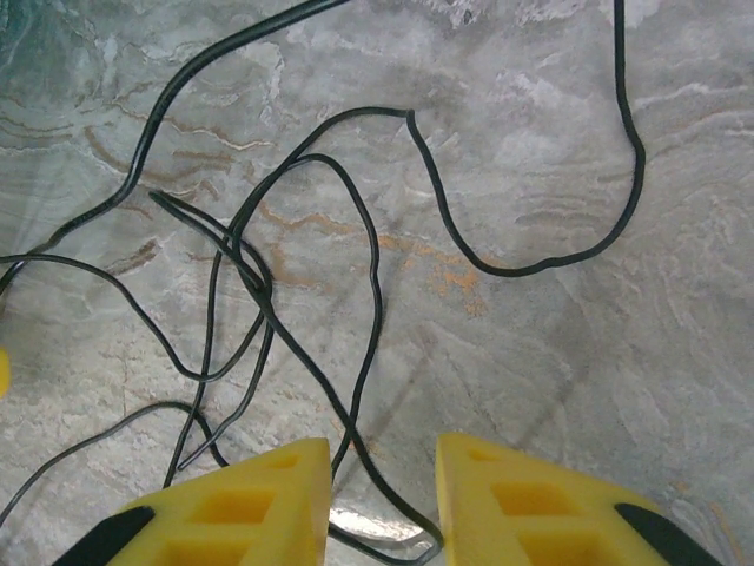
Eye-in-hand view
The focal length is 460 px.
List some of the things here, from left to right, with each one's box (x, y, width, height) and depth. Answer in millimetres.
yellow object: [0, 348, 11, 49]; 137 mm
black cable: [0, 401, 227, 127]; 130 mm
black cable: [0, 0, 646, 566]; 131 mm

